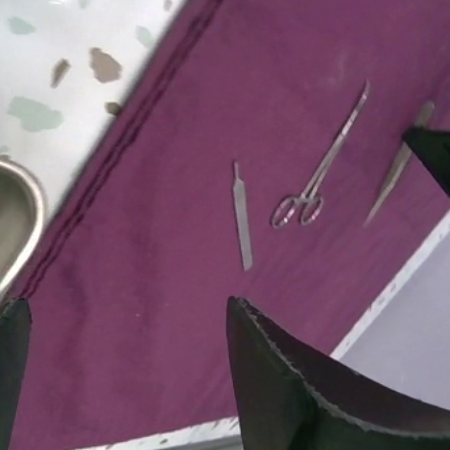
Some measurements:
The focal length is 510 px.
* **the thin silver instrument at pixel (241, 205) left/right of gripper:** right
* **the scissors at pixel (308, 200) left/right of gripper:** right
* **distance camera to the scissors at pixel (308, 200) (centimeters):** 41.0
